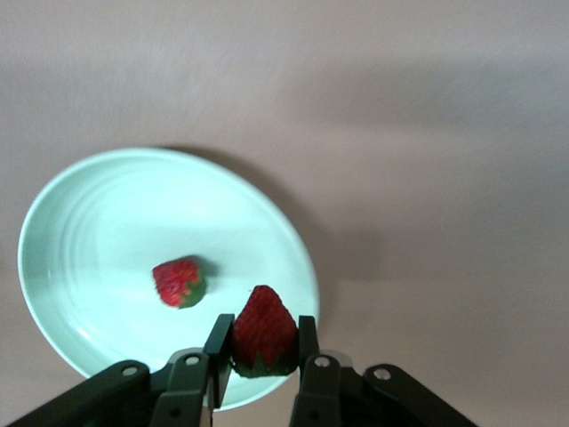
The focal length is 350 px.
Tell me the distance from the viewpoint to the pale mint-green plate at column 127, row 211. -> 227 millimetres.
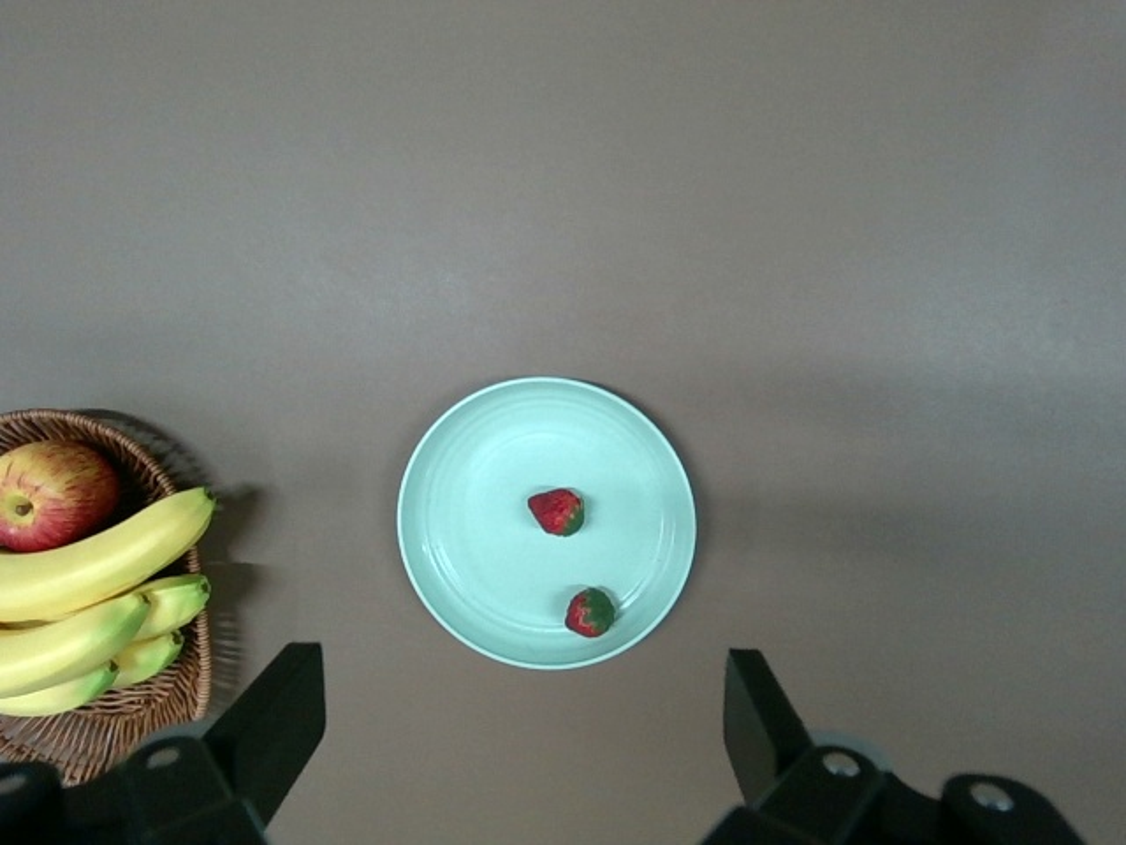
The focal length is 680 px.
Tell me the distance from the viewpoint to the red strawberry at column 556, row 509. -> 443 millimetres.
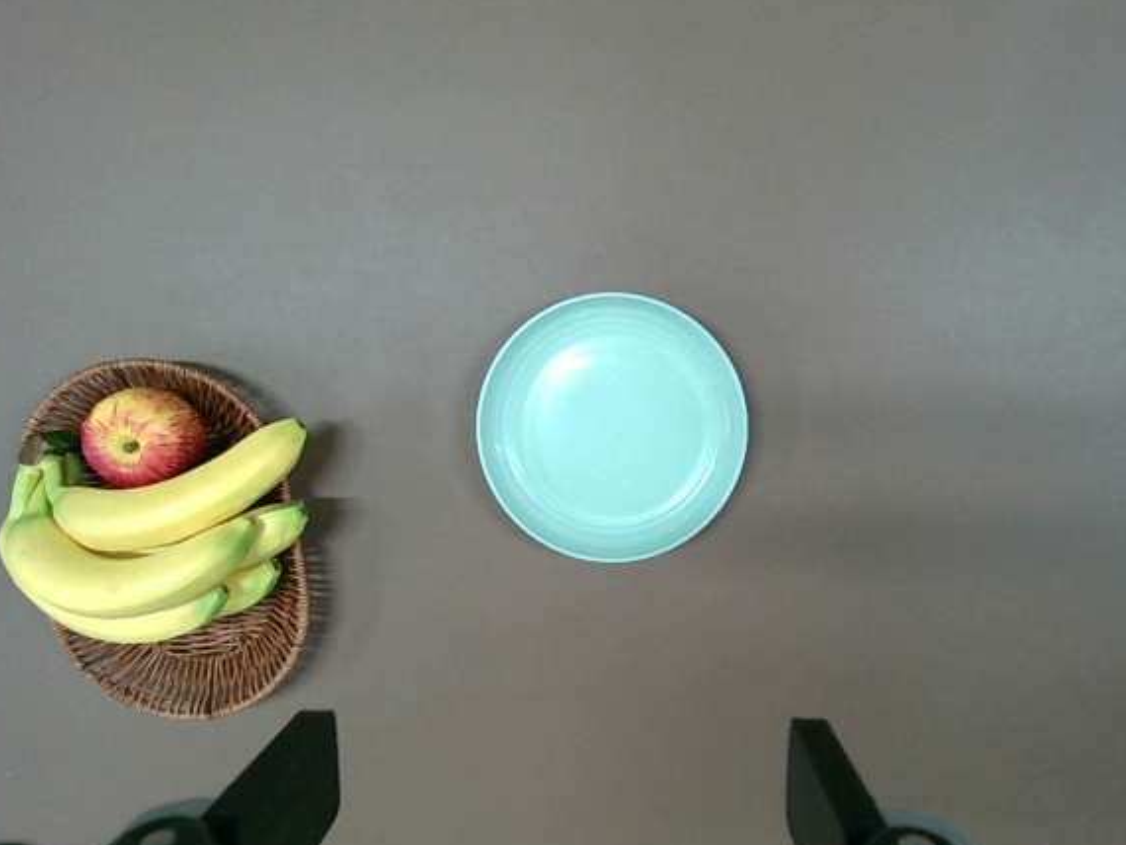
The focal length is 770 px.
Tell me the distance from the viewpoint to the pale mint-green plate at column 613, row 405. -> 578 millimetres.
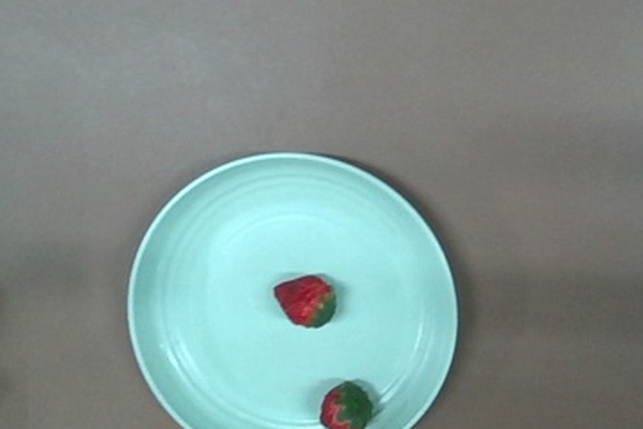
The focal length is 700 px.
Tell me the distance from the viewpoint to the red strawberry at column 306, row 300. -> 408 millimetres.
